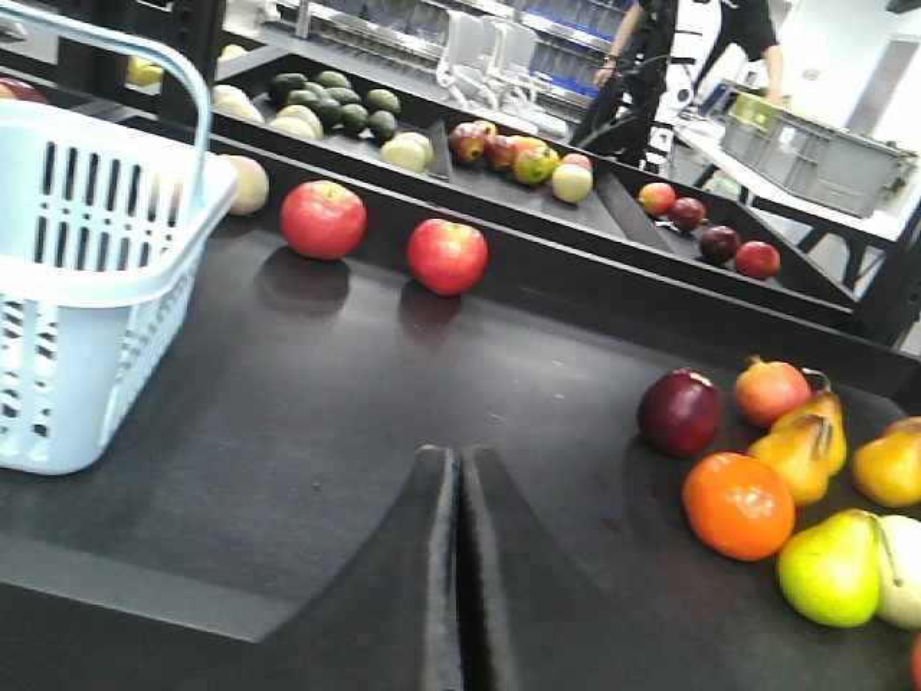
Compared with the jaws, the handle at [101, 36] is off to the left.
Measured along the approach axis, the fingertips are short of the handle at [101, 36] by 0.34 meters.
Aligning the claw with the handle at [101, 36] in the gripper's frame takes 0.20 meters left and 0.08 meters up.
